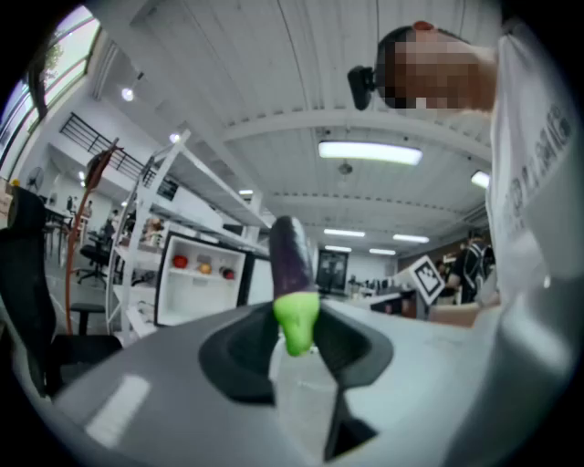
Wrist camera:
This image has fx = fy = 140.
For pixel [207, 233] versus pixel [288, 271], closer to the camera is pixel [288, 271].
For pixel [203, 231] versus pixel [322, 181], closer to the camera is pixel [203, 231].
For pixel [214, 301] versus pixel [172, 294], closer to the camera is pixel [172, 294].
